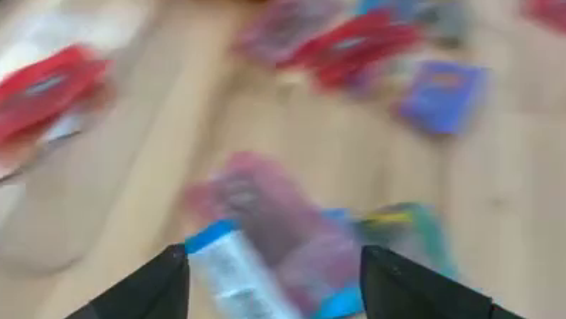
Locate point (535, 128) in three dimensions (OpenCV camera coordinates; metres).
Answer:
(0.187, -0.022, 0.365)

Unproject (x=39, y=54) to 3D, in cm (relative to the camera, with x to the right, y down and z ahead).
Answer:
(-20.0, -8.6, 36.2)

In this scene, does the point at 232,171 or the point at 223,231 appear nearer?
the point at 223,231

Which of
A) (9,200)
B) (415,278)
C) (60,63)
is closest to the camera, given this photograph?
(415,278)

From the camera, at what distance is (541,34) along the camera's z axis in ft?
1.43

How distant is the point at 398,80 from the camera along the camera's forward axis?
1.258 ft

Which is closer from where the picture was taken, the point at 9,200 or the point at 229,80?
the point at 9,200

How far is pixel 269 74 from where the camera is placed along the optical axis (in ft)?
1.23

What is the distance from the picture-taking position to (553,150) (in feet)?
1.16

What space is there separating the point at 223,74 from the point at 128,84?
75mm

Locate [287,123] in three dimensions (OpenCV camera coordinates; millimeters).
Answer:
(3, -26, 344)

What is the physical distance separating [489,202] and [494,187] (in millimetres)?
14

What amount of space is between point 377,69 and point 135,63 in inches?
7.70

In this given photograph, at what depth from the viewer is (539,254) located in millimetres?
300

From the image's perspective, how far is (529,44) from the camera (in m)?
0.43

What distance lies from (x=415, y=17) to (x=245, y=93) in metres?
0.18

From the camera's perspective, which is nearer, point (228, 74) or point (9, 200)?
point (9, 200)

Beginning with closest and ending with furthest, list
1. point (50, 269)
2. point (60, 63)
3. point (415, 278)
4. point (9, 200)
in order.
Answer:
point (415, 278)
point (50, 269)
point (9, 200)
point (60, 63)

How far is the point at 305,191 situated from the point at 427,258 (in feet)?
0.28

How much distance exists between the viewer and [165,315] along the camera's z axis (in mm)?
78

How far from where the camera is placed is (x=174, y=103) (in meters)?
0.34

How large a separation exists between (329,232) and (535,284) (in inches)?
4.95

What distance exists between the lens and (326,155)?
1.080 ft
